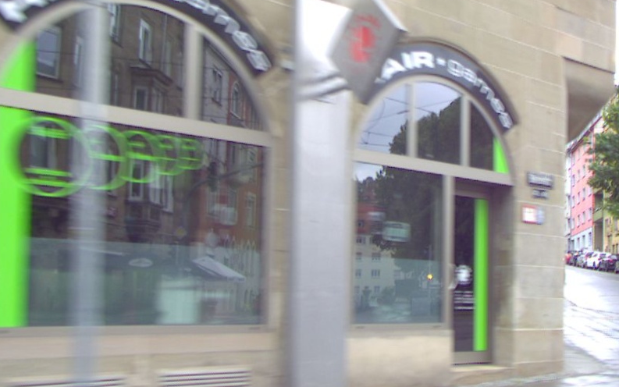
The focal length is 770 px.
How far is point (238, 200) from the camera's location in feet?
26.0

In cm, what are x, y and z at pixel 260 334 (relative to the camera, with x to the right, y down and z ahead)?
(-45, 126, 712)

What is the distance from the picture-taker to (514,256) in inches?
372

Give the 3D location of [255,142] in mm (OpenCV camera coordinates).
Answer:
(-498, -460, 7379)

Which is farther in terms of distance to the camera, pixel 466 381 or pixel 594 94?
pixel 594 94

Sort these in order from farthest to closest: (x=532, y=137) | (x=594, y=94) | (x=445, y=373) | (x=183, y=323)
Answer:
1. (x=594, y=94)
2. (x=532, y=137)
3. (x=445, y=373)
4. (x=183, y=323)

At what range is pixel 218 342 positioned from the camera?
6.84 m

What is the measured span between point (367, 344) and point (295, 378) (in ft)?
3.44

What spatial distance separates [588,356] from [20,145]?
887cm

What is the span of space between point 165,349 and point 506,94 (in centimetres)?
526

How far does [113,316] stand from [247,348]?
130 cm

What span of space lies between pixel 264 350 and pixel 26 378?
7.05 ft

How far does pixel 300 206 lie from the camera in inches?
289

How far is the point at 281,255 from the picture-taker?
7346 millimetres

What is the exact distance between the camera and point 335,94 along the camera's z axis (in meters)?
7.67

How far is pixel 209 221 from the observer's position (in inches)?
286

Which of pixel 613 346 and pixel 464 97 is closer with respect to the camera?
pixel 464 97

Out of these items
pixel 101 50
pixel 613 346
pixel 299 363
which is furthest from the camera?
pixel 613 346

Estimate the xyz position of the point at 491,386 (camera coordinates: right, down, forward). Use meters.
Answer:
(2.03, 2.06, 8.41)

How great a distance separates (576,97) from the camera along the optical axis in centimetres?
1062

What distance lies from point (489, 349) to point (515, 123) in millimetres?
2704

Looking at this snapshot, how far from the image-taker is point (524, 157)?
9.59 m

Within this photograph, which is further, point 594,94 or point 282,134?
point 594,94
